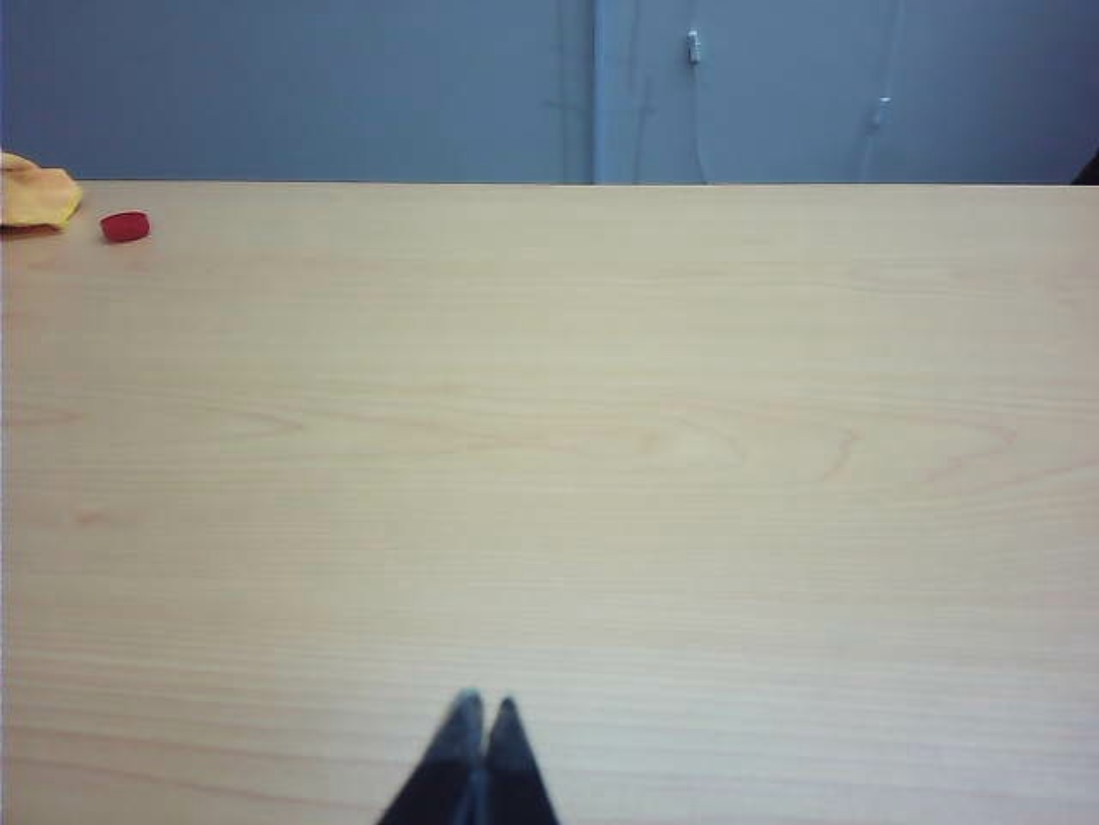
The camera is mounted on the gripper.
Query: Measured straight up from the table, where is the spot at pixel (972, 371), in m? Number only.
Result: 0.000
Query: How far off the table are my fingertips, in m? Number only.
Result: 0.130
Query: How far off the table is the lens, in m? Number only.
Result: 0.214
